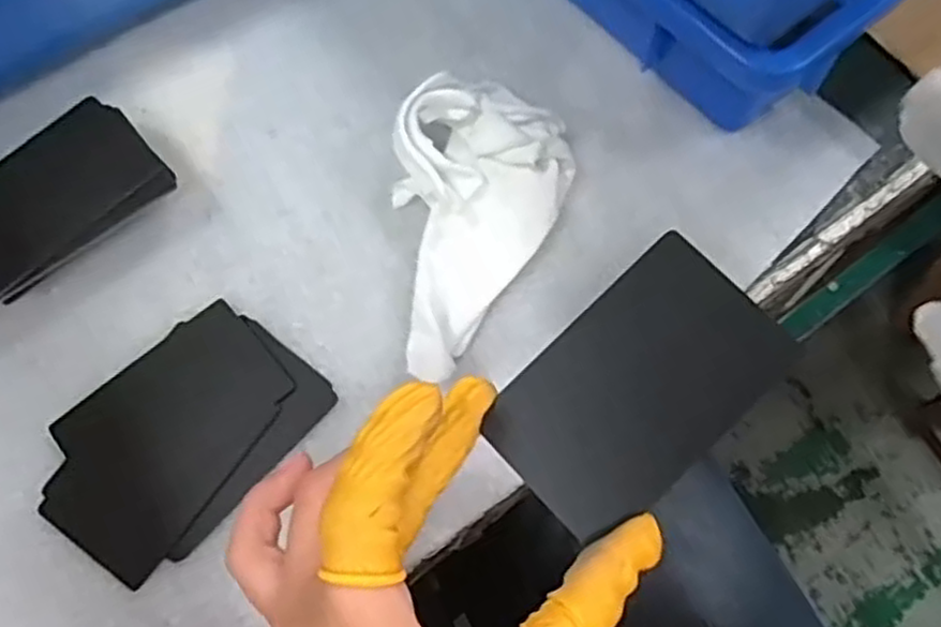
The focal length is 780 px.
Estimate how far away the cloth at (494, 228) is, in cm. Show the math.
Opposite edges: (446, 72), (436, 384)
Actual span ≈ 13.1 cm
Span in the image = √((446 - 436)² + (384 - 72)²) = 312 px
Depth = focal length · actual span / span in the image = 780 · 13.1 / 312 = 32.8 cm
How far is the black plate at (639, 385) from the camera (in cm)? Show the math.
Opposite edges: (531, 491), (741, 289)
Actual span ≈ 8.7 cm
Span in the image = √((741 - 531)² + (491 - 289)²) = 291 px
Depth = focal length · actual span / span in the image = 780 · 8.7 / 291 = 23.3 cm
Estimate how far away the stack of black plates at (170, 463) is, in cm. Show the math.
Opposite edges: (271, 334), (71, 541)
Actual span ≈ 11.4 cm
Span in the image = √((271 - 71)² + (541 - 334)²) = 288 px
Depth = focal length · actual span / span in the image = 780 · 11.4 / 288 = 30.9 cm
